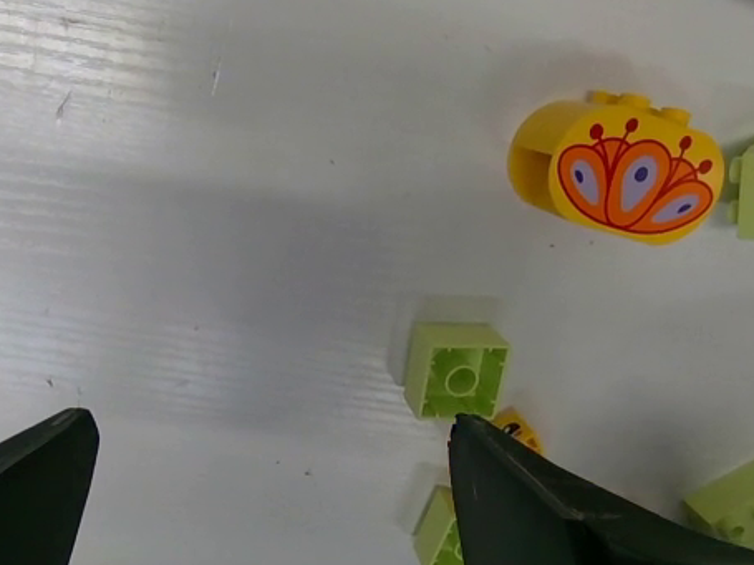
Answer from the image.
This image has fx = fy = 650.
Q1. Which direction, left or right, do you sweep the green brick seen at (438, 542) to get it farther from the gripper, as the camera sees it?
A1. Right.

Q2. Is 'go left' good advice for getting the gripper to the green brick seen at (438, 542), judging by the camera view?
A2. No.

